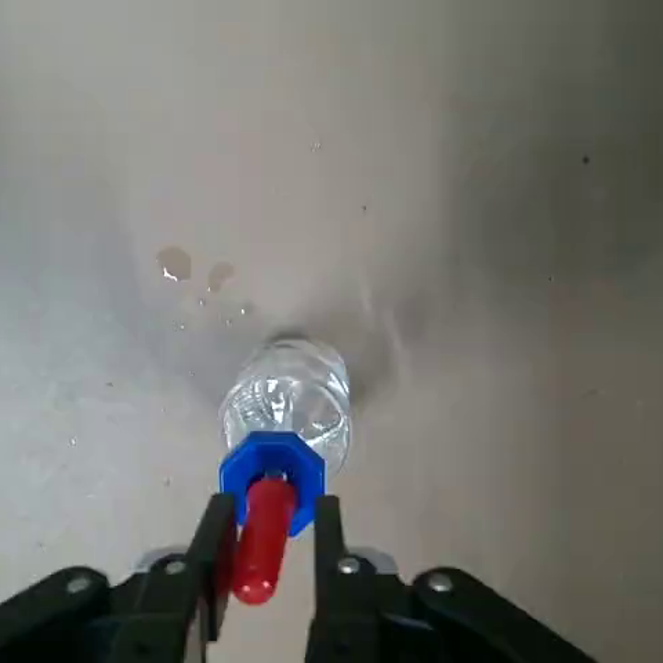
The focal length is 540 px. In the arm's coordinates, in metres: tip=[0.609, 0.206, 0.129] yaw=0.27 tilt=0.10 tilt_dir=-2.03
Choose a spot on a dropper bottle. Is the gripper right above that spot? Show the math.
Dropper bottle: at (283, 401)
Spot straight below the gripper: (277, 521)
Offset right in the image: about -0.004 m
Offset up in the image: about 0.019 m
Image right, in the arm's axes = (cos(yaw), sin(yaw)) = (cos(0.27), sin(0.27)) = (0.964, 0.267)
Image up, in the arm's axes = (-sin(yaw), cos(yaw)) = (-0.267, 0.964)
Move = offset right * image right + offset up * image up = -0.004 * (0.964, 0.267) + 0.019 * (-0.267, 0.964) = (-0.009, 0.017) m
Target = tip + move = (0.609, 0.206) + (-0.009, 0.017) = (0.600, 0.223) m
Length of the move = sqrt((-0.009)^2 + 0.017^2) = 0.019 m
Lined up (within 0.02 m)? 0.019 < 0.02, so yes
